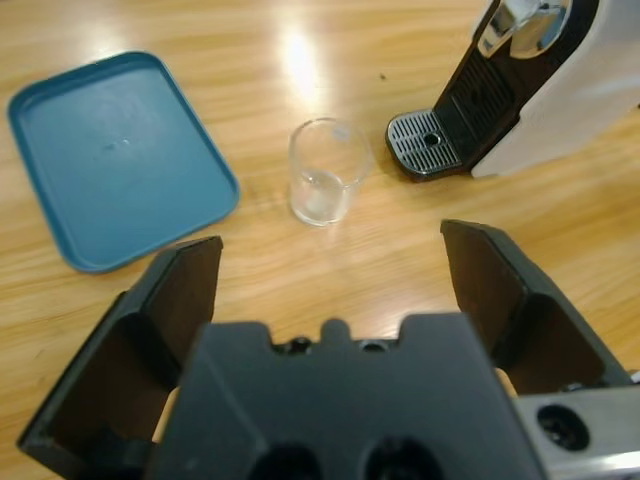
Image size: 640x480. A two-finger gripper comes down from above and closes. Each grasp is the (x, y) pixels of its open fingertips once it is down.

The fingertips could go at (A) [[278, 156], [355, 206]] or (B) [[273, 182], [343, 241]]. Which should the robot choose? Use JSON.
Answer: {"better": "A", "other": "slips"}

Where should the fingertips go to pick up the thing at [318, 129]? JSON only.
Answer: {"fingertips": [[281, 157], [372, 183]]}

